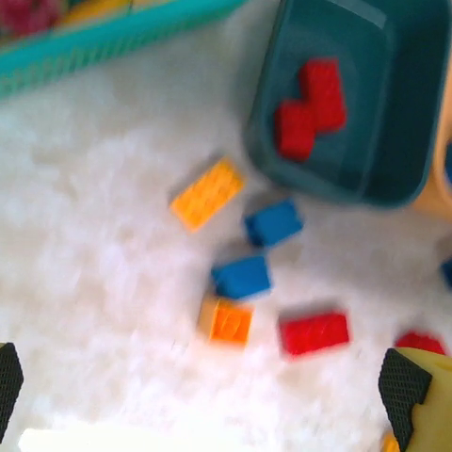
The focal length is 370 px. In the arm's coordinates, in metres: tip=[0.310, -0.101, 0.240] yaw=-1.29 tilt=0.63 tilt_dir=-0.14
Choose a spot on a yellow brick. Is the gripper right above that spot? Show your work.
Yellow brick: at (217, 187)
Going straight down, the gripper lands at: (122, 298)
Gap right in the picture ≈ 0.076 m
Gap up in the picture ≈ 0.095 m
Picture right, in the arm's axes = (cos(yaw), sin(yaw)) = (cos(-1.29), sin(-1.29)) = (0.277, -0.961)
Picture up, in the arm's axes = (-sin(yaw), cos(yaw)) = (0.961, 0.277)
Move = gap right × picture right + gap up × picture up = 0.076 × (0.277, -0.961) + 0.095 × (0.961, 0.277) = (0.112, -0.047) m
New position = tip + move = (0.310, -0.101) + (0.112, -0.047) = (0.422, -0.148) m
Distance to move = √(0.112² + (-0.047)²) = 0.121 m
Lined up (within 0.02 m)? 0.121 ≥ 0.02, so no
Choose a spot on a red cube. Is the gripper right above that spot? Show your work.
Red cube: at (294, 121)
Going straight down, the gripper lands at: (122, 298)
Gap right in the picture ≈ 0.149 m
Gap up in the picture ≈ 0.160 m
Picture right, in the arm's axes = (cos(yaw), sin(yaw)) = (cos(-1.29), sin(-1.29)) = (0.277, -0.961)
Picture up, in the arm's axes = (-sin(yaw), cos(yaw)) = (0.961, 0.277)
Move = gap right × picture right + gap up × picture up = 0.149 × (0.277, -0.961) + 0.160 × (0.961, 0.277) = (0.195, -0.099) m
New position = tip + move = (0.310, -0.101) + (0.195, -0.099) = (0.505, -0.200) m
Distance to move = √(0.195² + (-0.099)²) = 0.219 m
Lined up (within 0.02 m)? 0.219 ≥ 0.02, so no
